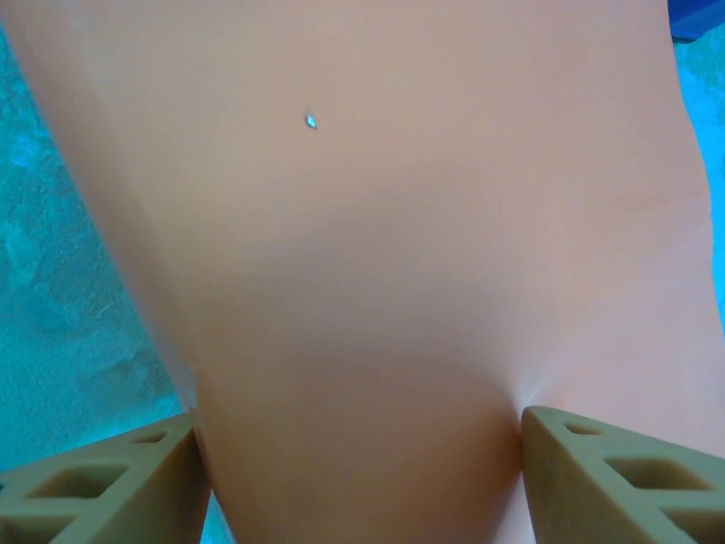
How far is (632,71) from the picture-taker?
123 millimetres

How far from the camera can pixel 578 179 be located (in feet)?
0.38

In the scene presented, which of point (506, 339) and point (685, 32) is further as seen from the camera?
point (685, 32)

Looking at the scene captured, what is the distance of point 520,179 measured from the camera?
0.352 ft

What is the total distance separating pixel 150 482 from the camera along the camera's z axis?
0.07 metres

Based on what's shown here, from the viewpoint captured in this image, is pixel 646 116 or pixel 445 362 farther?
pixel 646 116

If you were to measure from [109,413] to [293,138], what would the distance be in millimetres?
82

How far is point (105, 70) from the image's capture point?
7.8 centimetres

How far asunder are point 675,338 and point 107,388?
0.16 meters

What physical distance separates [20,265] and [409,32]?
10.3 cm

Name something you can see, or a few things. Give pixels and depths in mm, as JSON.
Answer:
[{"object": "paper", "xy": [374, 261], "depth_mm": 87}]

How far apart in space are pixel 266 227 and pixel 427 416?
0.05 metres

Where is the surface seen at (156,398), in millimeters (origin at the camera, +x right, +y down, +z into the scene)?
(-53, 34, 115)

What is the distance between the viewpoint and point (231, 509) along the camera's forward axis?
0.249 ft

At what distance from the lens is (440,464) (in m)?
0.09

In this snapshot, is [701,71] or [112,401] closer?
[112,401]

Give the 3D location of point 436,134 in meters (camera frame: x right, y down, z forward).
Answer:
(0.017, -0.030, 0.098)

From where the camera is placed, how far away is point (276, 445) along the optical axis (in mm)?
76
